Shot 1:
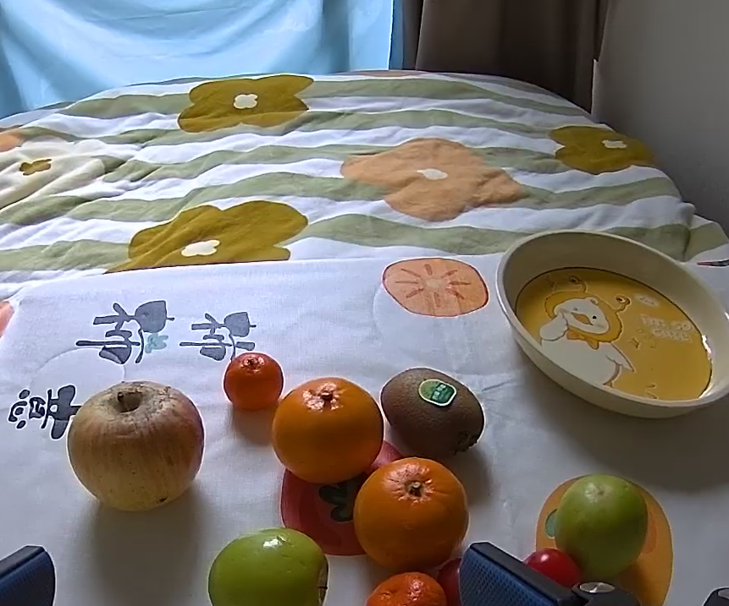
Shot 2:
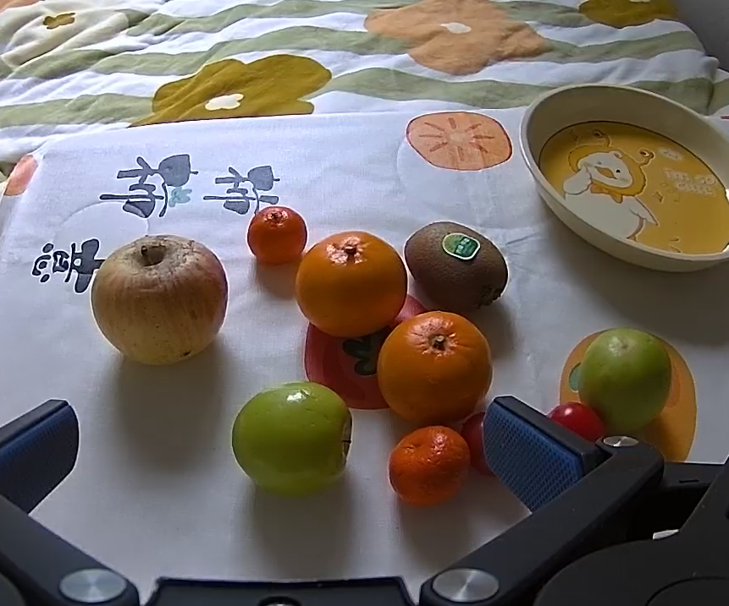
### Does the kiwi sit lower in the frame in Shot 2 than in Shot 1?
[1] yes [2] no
2

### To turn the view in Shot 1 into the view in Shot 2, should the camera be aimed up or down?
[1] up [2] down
2

